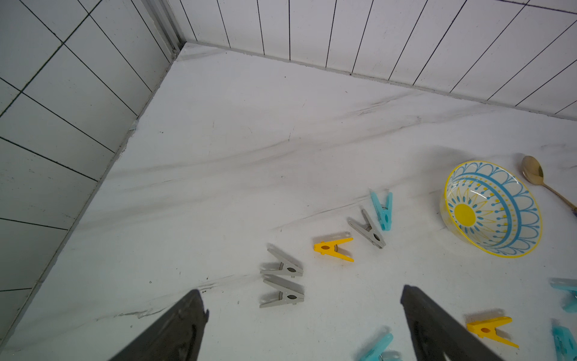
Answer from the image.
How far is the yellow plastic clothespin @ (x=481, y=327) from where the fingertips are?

My estimate: 30.3 centimeters.

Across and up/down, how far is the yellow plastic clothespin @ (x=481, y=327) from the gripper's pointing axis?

It's 23.0 centimeters right and 17.9 centimeters down.

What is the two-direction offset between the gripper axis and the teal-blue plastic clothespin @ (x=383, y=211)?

Move 12.8 centimeters right and 8.5 centimeters down.

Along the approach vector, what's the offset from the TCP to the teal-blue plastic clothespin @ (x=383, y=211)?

About 18.6 centimeters, forward only.

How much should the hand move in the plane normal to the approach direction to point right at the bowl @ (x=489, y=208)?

Go 28.6 centimeters right and 8.1 centimeters down.

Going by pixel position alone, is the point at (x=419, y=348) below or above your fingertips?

The point at (x=419, y=348) appears below the fingertips in the image.

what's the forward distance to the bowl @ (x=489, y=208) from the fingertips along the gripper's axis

Looks like 18.8 centimeters.

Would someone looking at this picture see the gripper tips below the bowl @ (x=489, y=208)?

Yes.

